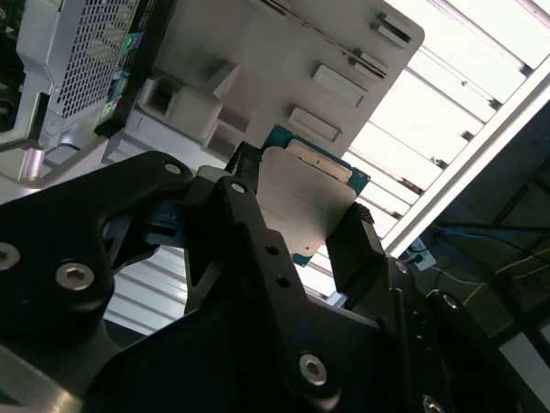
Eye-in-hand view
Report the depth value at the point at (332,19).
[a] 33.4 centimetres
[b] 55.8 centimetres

[a]

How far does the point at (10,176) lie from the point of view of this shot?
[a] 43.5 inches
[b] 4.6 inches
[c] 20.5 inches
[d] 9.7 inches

[d]

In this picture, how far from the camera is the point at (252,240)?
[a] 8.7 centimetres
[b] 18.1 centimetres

[a]

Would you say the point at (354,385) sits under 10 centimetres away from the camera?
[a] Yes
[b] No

[a]

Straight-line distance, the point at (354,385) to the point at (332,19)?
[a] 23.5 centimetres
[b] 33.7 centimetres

[b]

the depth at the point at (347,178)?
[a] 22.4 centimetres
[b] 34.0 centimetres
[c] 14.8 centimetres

[c]

